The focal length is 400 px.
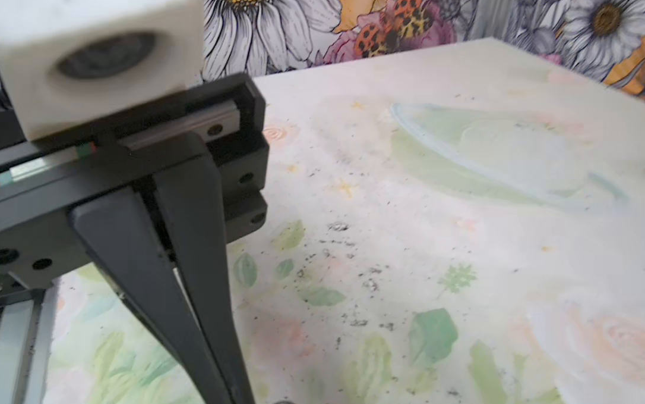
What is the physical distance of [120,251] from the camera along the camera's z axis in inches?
4.27

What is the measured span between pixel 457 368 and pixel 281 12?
57.4 centimetres

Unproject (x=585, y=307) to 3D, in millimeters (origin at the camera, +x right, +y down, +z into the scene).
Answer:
(186, 73, 313)

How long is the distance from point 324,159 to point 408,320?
0.214 m

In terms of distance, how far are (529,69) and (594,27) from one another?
0.349ft

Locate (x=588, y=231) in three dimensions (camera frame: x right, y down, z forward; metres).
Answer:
(0.225, 0.026, 0.379)

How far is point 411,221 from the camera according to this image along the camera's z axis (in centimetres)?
38.0

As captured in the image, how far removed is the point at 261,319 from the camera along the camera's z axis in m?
0.287

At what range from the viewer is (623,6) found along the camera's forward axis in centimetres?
63.8

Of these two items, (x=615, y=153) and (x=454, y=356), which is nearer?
(x=454, y=356)

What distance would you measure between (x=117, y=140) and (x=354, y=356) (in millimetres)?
204

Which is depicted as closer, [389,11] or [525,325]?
[525,325]

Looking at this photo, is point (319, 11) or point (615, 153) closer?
point (615, 153)

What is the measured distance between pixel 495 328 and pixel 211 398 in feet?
0.788

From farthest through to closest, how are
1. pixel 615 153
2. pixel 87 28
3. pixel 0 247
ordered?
pixel 615 153 → pixel 0 247 → pixel 87 28

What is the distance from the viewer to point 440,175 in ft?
1.448

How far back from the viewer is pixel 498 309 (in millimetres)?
307

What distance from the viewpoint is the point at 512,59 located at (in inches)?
27.82

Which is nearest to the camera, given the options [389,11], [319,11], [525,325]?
[525,325]

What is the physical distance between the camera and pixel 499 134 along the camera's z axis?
51.1cm

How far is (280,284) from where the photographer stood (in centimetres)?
31.4

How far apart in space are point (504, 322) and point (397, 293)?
2.92 inches

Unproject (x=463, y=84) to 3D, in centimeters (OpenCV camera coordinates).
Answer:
(19.8, -15.6, 62.6)
